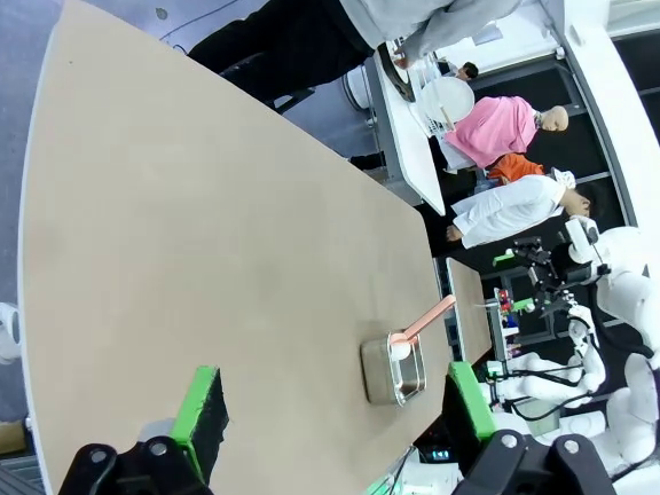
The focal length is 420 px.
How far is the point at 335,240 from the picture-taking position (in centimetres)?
69.1

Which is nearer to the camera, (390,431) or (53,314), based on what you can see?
(53,314)

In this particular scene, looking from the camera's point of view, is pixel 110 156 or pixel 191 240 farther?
pixel 191 240

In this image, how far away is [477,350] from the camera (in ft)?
7.662

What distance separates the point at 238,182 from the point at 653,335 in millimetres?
745

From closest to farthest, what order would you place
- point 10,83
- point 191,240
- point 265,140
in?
1. point 191,240
2. point 265,140
3. point 10,83

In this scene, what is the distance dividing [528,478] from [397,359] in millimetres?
617

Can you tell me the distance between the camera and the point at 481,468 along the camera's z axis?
8.8 centimetres

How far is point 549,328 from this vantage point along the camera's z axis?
4319 millimetres

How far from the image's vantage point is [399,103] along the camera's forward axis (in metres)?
1.549

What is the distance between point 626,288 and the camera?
24.86 inches

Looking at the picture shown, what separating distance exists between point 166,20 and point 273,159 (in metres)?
1.384

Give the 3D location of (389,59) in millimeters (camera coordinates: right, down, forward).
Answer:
(231, -741, 1511)

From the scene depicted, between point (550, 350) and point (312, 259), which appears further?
point (550, 350)

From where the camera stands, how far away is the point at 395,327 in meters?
0.851

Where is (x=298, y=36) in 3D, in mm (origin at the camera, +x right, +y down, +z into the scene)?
(-87, -590, 1058)

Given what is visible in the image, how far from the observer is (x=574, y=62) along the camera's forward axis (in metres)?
3.844

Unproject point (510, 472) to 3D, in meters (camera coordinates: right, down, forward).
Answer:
(0.045, 0.056, 0.086)

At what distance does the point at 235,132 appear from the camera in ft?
1.668

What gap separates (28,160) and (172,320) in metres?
0.186

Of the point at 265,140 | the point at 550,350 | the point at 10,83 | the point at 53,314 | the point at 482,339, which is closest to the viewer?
the point at 53,314

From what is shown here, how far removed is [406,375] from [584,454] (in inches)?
28.57

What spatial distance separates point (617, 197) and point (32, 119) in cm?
480.5
